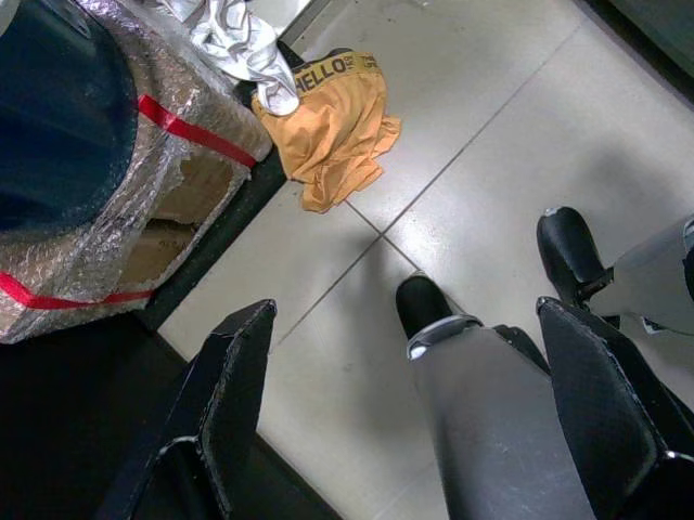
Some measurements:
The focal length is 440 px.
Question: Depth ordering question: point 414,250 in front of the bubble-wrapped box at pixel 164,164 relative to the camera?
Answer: no

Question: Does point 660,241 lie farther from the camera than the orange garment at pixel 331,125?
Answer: no

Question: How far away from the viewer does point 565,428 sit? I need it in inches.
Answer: Point 565,428 sits about 3.8 in away.

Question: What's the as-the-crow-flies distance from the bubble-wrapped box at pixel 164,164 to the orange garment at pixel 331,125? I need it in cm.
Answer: Estimated: 23.7 cm.

